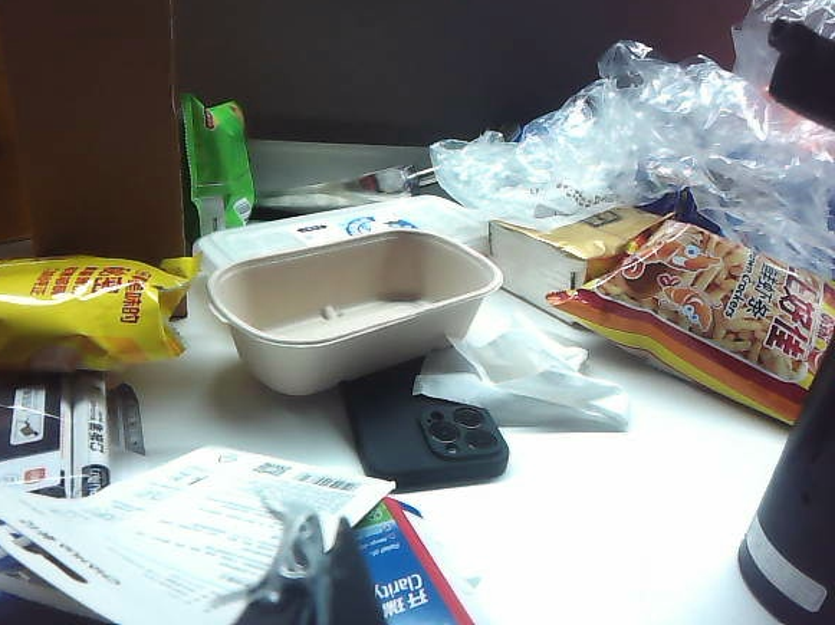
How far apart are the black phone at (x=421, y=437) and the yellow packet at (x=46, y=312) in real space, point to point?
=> 8.0 in.
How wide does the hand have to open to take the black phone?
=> 3.1 in.
